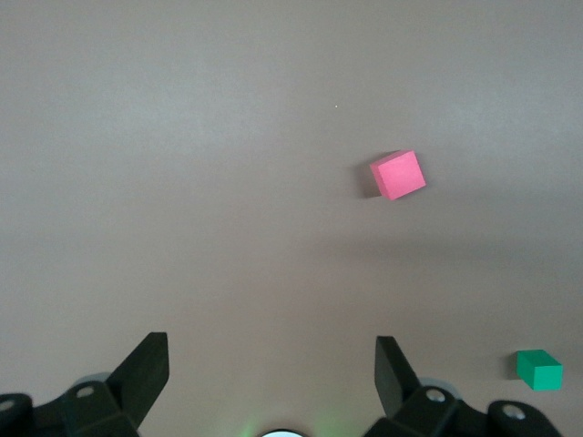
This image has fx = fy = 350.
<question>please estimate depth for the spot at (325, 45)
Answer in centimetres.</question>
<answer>The camera is 56.3 cm from the spot at (325, 45).</answer>
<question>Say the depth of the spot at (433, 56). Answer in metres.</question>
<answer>Somewhere near 0.565 m.</answer>
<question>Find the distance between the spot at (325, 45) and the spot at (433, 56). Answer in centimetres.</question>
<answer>roughly 17.4 cm</answer>
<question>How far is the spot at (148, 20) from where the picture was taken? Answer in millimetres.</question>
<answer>Looks like 557 mm.</answer>
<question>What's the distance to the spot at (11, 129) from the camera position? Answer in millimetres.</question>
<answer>594 mm or so.</answer>
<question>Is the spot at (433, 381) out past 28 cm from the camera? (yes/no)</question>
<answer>Yes.</answer>
